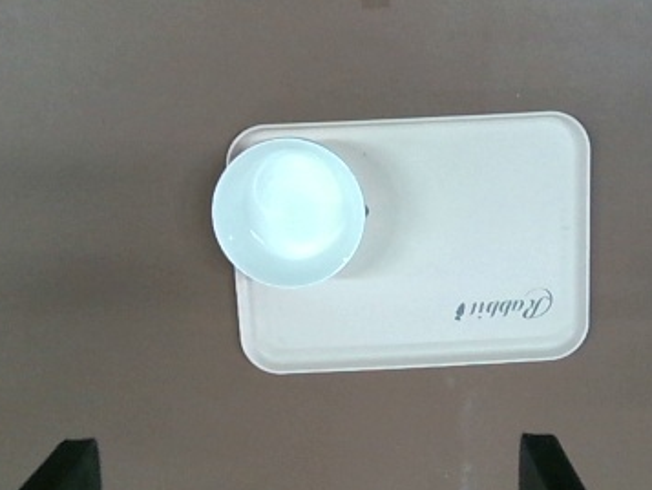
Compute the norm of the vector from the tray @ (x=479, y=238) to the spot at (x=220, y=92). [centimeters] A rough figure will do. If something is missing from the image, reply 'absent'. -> 25cm
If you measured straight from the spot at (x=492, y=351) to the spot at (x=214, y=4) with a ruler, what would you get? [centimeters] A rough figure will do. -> 38cm
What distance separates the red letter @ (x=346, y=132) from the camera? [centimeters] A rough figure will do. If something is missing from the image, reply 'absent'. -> absent
